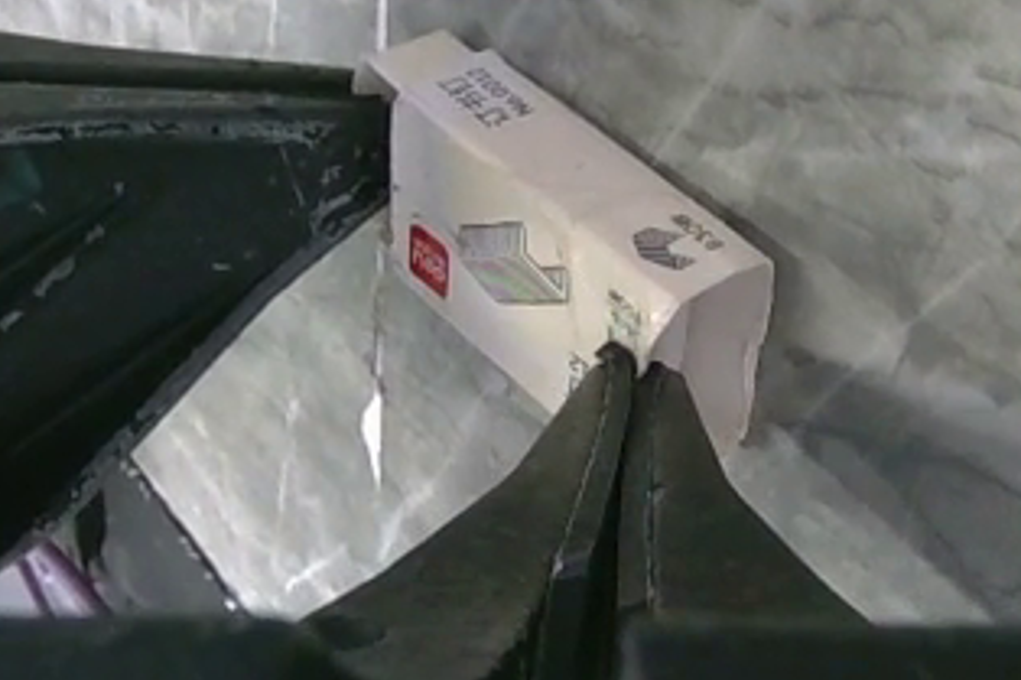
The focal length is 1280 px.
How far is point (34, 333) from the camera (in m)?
0.16
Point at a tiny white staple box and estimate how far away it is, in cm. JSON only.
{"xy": [541, 235], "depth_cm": 15.0}
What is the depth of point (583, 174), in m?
0.15
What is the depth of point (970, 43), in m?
0.12
